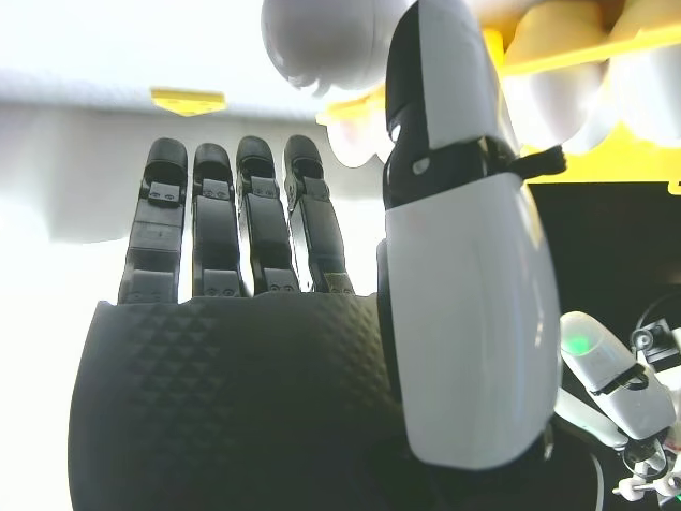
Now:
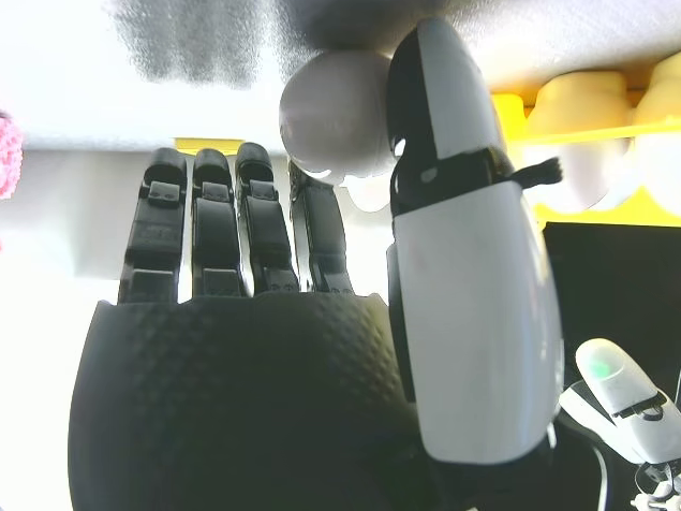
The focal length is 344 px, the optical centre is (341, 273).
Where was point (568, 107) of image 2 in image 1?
[545, 33]
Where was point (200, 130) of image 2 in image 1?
[177, 78]
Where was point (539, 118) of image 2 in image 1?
[517, 47]
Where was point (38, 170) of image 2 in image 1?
[6, 125]
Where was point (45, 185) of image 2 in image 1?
[15, 143]
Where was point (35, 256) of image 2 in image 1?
[6, 218]
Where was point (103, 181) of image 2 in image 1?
[77, 142]
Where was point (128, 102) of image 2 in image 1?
[101, 35]
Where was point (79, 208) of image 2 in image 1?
[52, 170]
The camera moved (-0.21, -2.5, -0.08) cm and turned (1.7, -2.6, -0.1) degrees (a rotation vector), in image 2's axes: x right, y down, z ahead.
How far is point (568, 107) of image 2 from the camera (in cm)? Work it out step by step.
In image 1: (545, 33)
Lens distortion: too large to triangulate
Depth ≈ 12.2 cm
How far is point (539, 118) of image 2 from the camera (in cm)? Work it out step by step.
In image 1: (517, 47)
Lens distortion: too large to triangulate
Depth ≈ 13.1 cm
